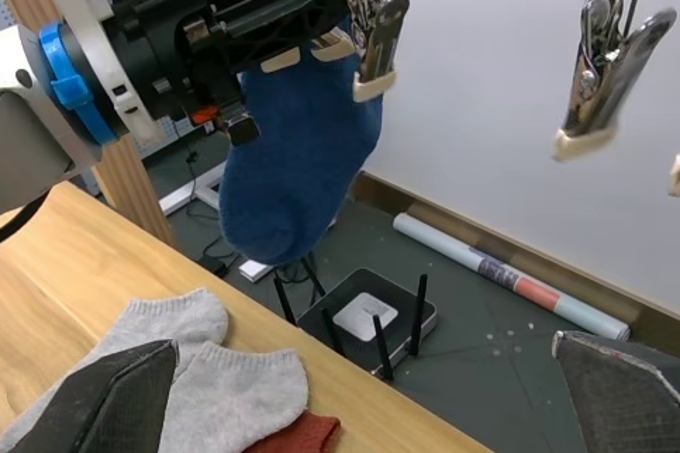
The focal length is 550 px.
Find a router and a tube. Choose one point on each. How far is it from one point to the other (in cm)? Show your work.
Router: at (369, 318), depth ≈ 116.2 cm
Tube: at (489, 270), depth ≈ 122.9 cm
Gap in the image plane ≈ 29.4 cm
Depth gap = 122.9 - 116.2 = 6.7 cm
Distance = √(gap in the image plane² + depth gap²) = √(29.4² + 6.7²) = 30.2 cm
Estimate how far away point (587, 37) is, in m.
0.158
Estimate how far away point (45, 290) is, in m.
0.488
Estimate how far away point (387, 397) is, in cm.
35.9
